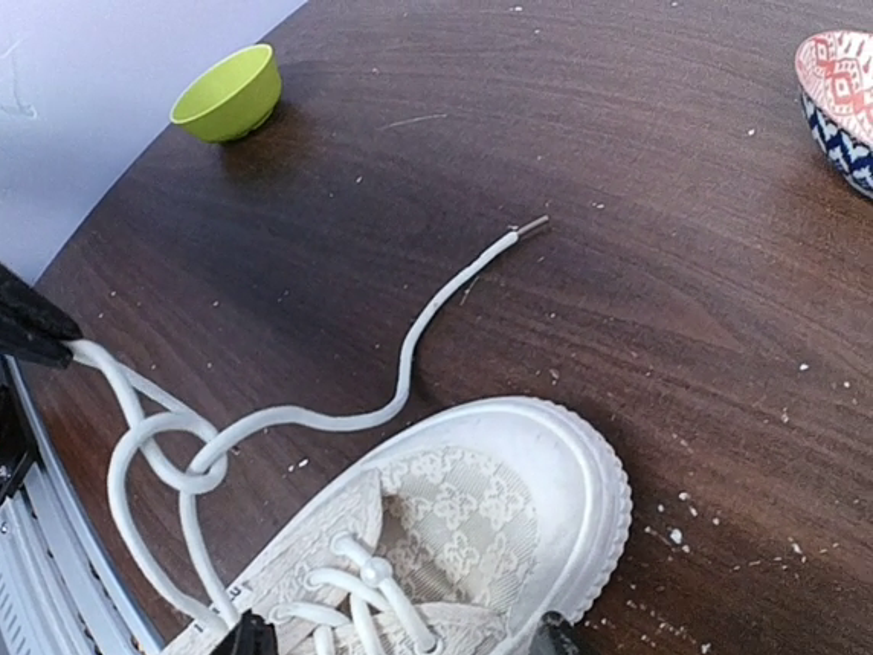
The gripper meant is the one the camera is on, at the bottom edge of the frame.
In the plane normal to the approach direction, the tool must move to align with the green bowl near [229, 100] by 13.8 cm left and 13.6 cm up.
The approach depth from the fingertips to the green bowl near [229, 100] is about 37.2 cm.
The lateral offset of the shoe near [376, 622] from the gripper fingertips is 0.7 cm left.
